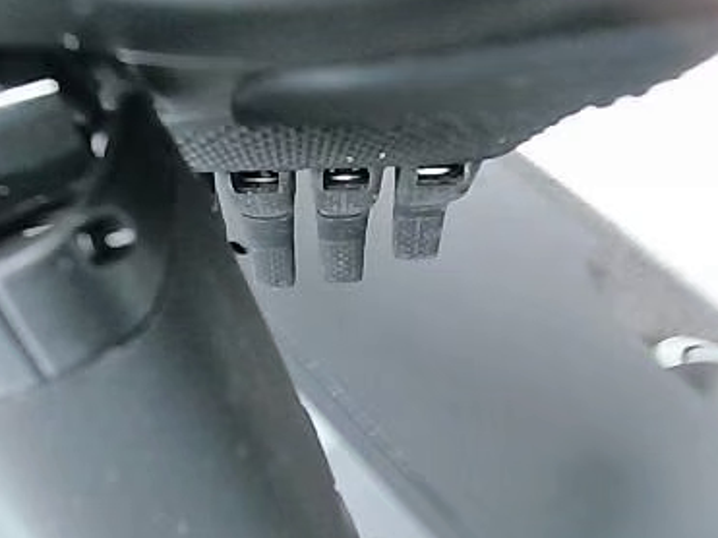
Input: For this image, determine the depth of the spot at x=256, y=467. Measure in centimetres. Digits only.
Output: 6.7
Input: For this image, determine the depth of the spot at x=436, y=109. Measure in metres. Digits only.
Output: 0.067
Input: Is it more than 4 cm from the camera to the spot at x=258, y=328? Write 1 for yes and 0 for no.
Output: 1
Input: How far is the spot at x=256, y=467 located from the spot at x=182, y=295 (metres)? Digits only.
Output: 0.024
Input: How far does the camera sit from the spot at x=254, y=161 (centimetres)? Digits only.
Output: 8.7
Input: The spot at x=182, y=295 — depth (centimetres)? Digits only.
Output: 5.9
